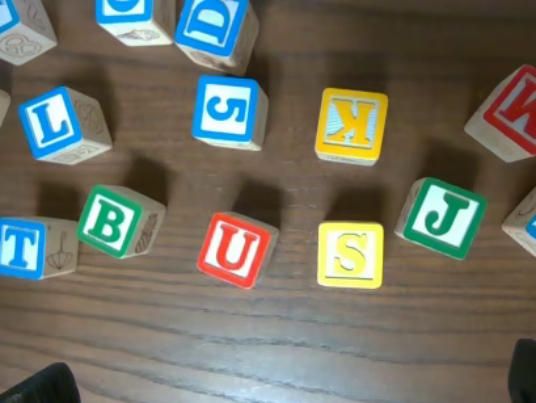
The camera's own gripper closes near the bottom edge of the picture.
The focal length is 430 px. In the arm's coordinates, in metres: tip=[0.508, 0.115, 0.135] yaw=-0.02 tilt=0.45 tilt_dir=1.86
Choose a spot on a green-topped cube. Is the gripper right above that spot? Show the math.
Green-topped cube: at (439, 221)
Where the gripper would land: (318, 298)
Error right in the picture ≈ 0.057 m
Error up in the picture ≈ 0.041 m
Picture right, in the arm's axes = (cos(yaw), sin(yaw)) = (cos(-0.02), sin(-0.02)) = (1.000, -0.020)
Picture up, in the arm's axes = (-sin(yaw), cos(yaw)) = (0.020, 1.000)
Move = error right * picture right + error up * picture up = 0.057 * (1.000, -0.020) + 0.041 * (0.020, 1.000) = (0.058, 0.040) m
Goal = tip + move = (0.508, 0.115) + (0.058, 0.040) = (0.566, 0.155) m
Distance to move = sqrt(0.058^2 + 0.040^2) = 0.070 m
Lined up (within 0.02 m)? 0.070 >= 0.02, so no
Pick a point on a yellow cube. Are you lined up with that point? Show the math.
Yellow cube: at (350, 261)
Where the gripper would land: (318, 298)
Error right in the picture ≈ 0.018 m
Error up in the picture ≈ 0.022 m
Picture right, in the arm's axes = (cos(yaw), sin(yaw)) = (cos(-0.02), sin(-0.02)) = (1.000, -0.020)
Picture up, in the arm's axes = (-sin(yaw), cos(yaw)) = (0.020, 1.000)
Move = error right * picture right + error up * picture up = 0.018 * (1.000, -0.020) + 0.022 * (0.020, 1.000) = (0.018, 0.022) m
Goal = tip + move = (0.508, 0.115) + (0.018, 0.022) = (0.526, 0.137) m
Distance to move = sqrt(0.018^2 + 0.022^2) = 0.028 m
Lined up (within 0.02 m)? 0.028 >= 0.02, so no
